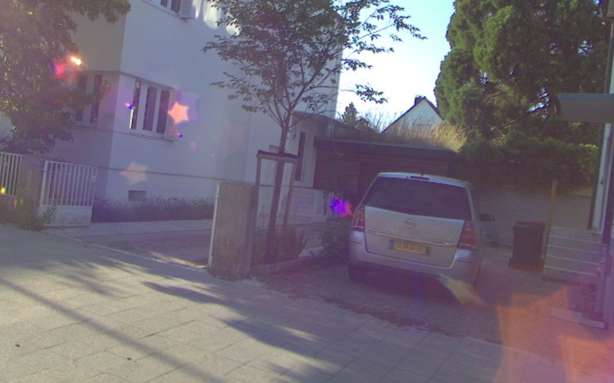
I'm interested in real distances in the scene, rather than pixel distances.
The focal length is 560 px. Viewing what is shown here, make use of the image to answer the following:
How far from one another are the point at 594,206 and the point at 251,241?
12902 millimetres

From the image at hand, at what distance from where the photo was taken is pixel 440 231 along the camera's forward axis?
7427 millimetres

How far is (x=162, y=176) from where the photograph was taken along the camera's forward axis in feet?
44.0

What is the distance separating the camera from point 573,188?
19071mm

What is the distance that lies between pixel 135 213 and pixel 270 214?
380 cm

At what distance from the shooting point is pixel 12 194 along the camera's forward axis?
9.03m

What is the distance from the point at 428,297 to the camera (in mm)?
7921

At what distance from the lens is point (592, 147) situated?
19.0 m

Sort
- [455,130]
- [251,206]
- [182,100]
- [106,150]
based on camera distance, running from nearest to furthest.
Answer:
1. [251,206]
2. [106,150]
3. [182,100]
4. [455,130]

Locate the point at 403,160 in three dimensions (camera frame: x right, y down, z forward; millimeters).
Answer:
(3345, -1061, 20492)

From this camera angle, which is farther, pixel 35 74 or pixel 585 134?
pixel 585 134

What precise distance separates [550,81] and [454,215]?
19065mm

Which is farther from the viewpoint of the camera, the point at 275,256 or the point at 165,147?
the point at 165,147

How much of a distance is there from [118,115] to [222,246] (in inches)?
233

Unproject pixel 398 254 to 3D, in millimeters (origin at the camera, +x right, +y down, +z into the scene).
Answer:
(1153, 775, 7560)

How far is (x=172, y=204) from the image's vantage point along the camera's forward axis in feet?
43.3

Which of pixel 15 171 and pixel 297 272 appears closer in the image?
pixel 297 272

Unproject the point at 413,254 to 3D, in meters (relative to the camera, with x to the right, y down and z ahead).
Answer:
(1.34, 0.78, 7.55)

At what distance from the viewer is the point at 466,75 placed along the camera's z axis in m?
27.0

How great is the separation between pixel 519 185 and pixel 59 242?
1587cm

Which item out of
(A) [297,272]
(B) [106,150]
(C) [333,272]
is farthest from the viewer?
(B) [106,150]

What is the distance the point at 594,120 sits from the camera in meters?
13.8

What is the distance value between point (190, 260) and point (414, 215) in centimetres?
318
